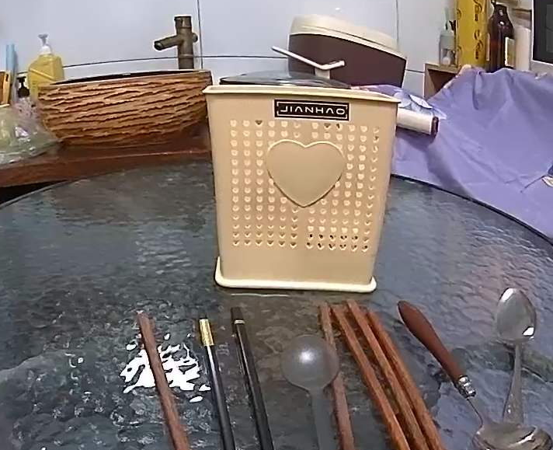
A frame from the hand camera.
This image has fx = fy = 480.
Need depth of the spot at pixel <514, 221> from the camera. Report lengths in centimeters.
about 62.9 centimeters
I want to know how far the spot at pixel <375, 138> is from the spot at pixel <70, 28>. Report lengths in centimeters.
about 111.5 centimeters
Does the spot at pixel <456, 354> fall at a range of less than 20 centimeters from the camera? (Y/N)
N
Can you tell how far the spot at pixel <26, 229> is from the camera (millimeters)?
about 499 millimeters
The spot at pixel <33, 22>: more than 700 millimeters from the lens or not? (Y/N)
Y
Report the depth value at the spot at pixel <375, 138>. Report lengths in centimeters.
about 34.4 centimeters
